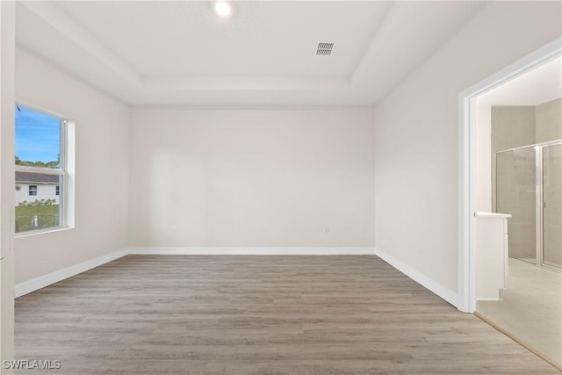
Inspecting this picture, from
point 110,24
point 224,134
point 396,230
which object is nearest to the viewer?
point 110,24

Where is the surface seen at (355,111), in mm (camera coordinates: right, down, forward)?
(1451, -1493, 4898)

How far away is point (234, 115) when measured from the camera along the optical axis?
16.0 ft

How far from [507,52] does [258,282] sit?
3.45m

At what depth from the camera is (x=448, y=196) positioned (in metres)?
2.78

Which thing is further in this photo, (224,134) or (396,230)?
(224,134)

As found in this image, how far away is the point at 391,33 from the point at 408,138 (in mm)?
1512

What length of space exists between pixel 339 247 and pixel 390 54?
3326 mm

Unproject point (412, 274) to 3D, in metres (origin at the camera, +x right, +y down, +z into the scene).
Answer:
(1.83, 1.21, 3.49)

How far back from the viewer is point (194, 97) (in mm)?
4406

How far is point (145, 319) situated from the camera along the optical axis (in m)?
2.38

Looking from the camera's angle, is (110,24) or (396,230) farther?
(396,230)

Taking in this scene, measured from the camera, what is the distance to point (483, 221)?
2840 mm

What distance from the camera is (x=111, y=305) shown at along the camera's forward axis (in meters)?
2.68

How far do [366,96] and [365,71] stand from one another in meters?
0.94

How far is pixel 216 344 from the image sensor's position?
78.6 inches

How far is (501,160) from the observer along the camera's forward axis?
4.73 meters

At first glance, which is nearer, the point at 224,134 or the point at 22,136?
the point at 22,136

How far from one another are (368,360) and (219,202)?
3.69 metres

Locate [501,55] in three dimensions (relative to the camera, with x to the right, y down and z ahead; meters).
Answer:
(1.84, -1.10, 2.09)

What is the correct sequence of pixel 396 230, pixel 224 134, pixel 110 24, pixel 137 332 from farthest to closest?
1. pixel 224 134
2. pixel 396 230
3. pixel 110 24
4. pixel 137 332

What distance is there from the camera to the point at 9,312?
2.92ft

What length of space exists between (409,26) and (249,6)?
160 centimetres
